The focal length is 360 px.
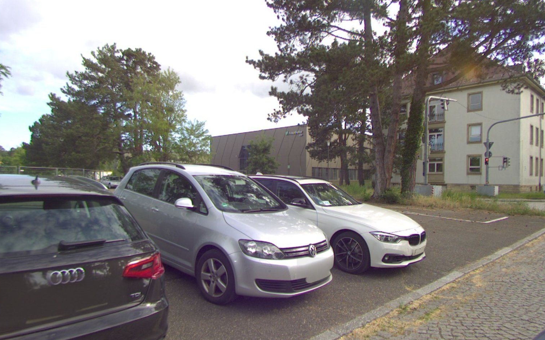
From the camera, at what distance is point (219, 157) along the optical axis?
75936 millimetres

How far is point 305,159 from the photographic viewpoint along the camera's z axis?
59522 millimetres

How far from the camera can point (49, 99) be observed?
132ft

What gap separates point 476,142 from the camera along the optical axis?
4230 cm

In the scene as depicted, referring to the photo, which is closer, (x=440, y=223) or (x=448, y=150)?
(x=440, y=223)

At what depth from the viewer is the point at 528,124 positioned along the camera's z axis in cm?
4103

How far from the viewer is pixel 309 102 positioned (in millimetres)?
16795

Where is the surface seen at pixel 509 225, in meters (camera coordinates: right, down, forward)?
(7.57, 1.72, 12.09)

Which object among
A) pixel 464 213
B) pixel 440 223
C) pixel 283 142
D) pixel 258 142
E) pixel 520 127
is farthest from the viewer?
pixel 283 142

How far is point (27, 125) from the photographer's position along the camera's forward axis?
63385 millimetres

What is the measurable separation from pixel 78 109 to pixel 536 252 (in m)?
49.7

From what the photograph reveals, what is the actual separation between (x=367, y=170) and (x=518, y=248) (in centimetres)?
3515

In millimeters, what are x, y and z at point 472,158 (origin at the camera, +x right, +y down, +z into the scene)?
(24077, -1323, 45330)

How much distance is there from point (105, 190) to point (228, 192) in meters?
3.51

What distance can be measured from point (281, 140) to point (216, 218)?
2333 inches

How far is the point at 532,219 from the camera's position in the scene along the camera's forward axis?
13753 millimetres

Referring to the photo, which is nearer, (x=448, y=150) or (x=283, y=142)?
(x=448, y=150)

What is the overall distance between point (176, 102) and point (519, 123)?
37.1 meters

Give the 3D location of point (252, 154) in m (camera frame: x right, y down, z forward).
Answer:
(-2.95, -2.02, 49.63)

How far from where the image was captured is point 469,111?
141 ft

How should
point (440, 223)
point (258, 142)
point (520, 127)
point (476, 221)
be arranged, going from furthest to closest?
point (258, 142)
point (520, 127)
point (476, 221)
point (440, 223)

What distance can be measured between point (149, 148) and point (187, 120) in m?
10.0

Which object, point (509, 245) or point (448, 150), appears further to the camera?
point (448, 150)
